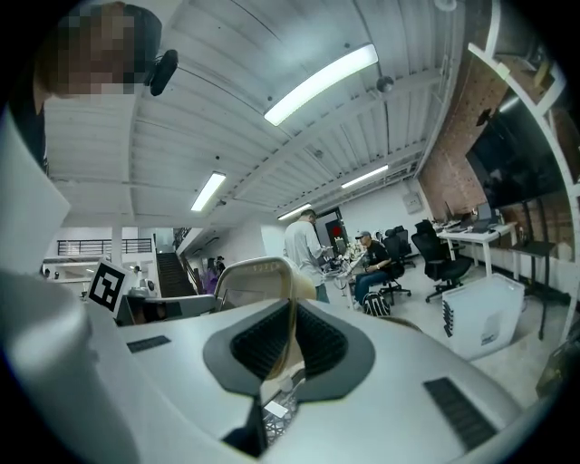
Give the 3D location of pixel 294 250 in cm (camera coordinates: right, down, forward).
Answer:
(1.6, 19.8, 150.9)

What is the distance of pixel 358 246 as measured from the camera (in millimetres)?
3590

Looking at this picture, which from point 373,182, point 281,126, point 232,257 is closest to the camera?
point 281,126

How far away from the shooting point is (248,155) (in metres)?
1.994

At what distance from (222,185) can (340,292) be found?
3.578 meters

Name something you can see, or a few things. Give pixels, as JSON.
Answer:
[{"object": "container", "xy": [258, 275]}]

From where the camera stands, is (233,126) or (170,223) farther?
(170,223)

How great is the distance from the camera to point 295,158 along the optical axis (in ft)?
7.779

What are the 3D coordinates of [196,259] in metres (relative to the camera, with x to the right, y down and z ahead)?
(-4.579, 1.265, 5.593)

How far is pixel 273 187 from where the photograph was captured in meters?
3.191

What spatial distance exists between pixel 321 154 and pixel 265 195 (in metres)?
1.766

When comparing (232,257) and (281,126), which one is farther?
(232,257)

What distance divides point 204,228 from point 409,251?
6001 mm

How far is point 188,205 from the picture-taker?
9.062 feet

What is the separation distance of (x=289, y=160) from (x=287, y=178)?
0.575 meters

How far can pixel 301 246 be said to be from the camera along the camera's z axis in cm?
147.6

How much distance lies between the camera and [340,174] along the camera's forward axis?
10.904 feet

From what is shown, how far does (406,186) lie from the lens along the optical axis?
11.407ft
